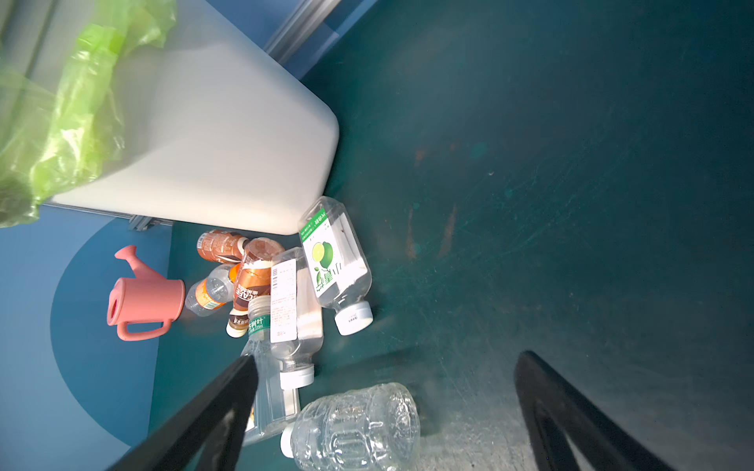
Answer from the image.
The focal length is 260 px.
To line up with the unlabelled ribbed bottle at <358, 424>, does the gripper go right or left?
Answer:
Left.
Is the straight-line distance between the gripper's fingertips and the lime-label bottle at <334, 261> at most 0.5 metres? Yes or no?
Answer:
Yes.
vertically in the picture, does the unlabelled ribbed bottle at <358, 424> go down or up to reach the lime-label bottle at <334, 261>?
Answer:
Up.
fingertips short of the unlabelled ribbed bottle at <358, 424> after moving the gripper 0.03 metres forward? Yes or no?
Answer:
Yes.
